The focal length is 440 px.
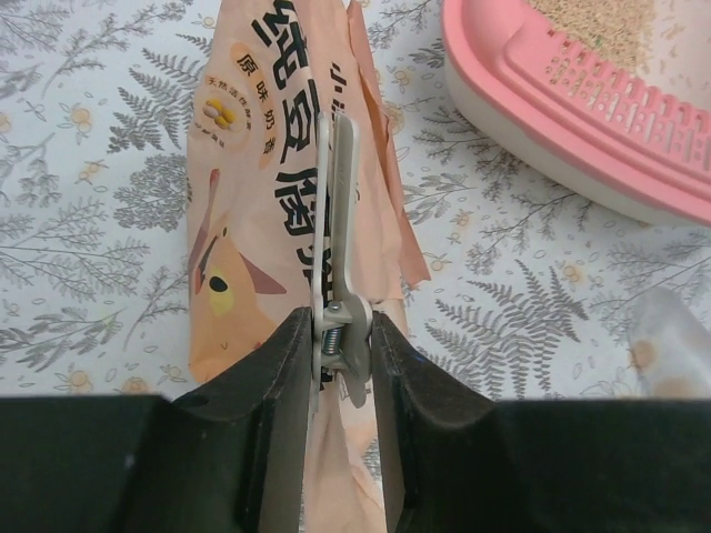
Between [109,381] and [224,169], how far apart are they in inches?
6.92

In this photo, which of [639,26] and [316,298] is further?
[639,26]

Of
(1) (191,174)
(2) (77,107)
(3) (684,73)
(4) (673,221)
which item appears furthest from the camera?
(3) (684,73)

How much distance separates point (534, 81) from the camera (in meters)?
0.259

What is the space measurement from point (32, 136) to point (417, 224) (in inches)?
11.58

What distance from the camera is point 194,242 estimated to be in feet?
0.831

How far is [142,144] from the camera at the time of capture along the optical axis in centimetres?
32.5

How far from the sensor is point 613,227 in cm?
34.8

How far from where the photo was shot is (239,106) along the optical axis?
0.209m

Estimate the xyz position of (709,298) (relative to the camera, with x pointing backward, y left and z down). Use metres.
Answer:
(-0.345, -0.291, 0.022)

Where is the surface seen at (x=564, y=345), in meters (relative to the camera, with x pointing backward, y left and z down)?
(-0.328, -0.165, 0.057)

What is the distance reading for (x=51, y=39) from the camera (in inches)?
13.10

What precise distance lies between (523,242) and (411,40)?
19.0 centimetres

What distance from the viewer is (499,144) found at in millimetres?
351

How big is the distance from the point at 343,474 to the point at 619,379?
256 mm

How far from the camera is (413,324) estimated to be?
1.051 ft

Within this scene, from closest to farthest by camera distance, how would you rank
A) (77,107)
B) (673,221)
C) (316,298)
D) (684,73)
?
(316,298) < (673,221) < (77,107) < (684,73)

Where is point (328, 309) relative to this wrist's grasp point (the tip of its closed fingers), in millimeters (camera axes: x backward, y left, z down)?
(-6, 5, -4)

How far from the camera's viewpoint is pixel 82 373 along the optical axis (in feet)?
0.967

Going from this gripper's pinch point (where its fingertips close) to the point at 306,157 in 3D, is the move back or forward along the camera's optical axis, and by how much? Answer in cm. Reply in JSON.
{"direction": "forward", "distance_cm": 2.7}

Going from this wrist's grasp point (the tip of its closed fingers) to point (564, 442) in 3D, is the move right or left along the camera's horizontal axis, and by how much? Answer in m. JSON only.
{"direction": "right", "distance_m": 0.017}

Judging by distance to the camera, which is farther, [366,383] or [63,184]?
[63,184]

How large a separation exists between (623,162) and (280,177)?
0.214 metres

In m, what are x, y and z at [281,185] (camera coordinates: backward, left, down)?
(-0.189, 0.028, -0.037)

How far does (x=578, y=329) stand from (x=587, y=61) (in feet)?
0.617

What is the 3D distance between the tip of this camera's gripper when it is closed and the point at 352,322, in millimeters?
7

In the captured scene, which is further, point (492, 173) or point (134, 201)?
point (492, 173)
